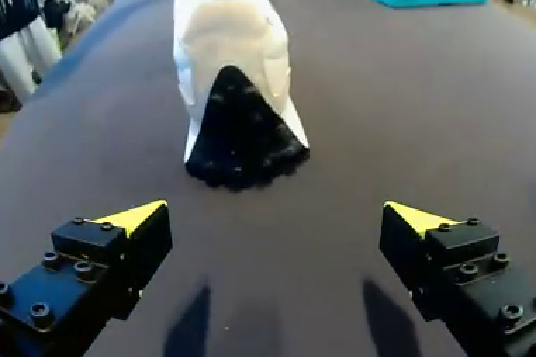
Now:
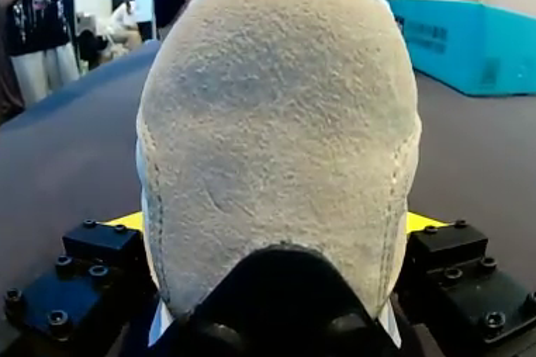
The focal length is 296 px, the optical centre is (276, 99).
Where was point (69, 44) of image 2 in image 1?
[39, 18]
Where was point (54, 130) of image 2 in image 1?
[77, 88]
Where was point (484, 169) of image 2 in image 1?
[384, 63]
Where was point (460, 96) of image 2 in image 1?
[385, 8]
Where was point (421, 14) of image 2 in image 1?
out of view
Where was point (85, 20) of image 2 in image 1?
out of view
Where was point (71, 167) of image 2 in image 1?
[104, 107]
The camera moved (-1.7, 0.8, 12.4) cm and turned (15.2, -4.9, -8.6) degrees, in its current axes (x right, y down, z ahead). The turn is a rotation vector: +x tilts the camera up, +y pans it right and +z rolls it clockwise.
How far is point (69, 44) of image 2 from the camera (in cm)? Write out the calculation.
In image 1: (39, 18)
Lens distortion: too large to triangulate
Estimated depth ≈ 126.7 cm
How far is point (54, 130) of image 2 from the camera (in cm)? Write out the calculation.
In image 1: (77, 88)
Lens distortion: too large to triangulate
Estimated depth ≈ 25.4 cm
